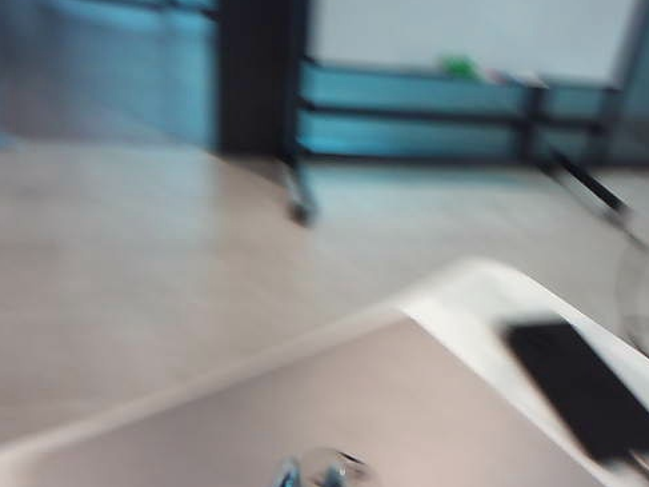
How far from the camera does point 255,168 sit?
242.7 cm

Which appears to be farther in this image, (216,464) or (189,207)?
(189,207)

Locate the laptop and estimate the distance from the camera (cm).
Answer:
(332, 443), 42.1 cm

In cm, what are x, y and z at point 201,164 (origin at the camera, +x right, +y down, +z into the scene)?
(-47.2, -30.4, 239.0)

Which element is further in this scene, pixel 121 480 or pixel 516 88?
pixel 516 88

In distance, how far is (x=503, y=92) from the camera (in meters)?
2.355

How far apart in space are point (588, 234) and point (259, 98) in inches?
54.16

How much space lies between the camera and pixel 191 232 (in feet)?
6.439

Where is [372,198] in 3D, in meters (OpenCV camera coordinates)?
(0.185, -0.175, 2.328)

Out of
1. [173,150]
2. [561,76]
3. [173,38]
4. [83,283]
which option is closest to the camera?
[83,283]

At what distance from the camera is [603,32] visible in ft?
7.106

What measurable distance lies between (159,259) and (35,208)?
478mm

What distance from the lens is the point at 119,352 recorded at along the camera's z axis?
4.863 feet

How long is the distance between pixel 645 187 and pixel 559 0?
111.8 cm

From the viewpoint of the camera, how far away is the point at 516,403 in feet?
1.641

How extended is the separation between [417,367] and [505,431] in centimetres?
8.6

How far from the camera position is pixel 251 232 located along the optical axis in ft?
6.572

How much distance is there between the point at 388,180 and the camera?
247.8 centimetres
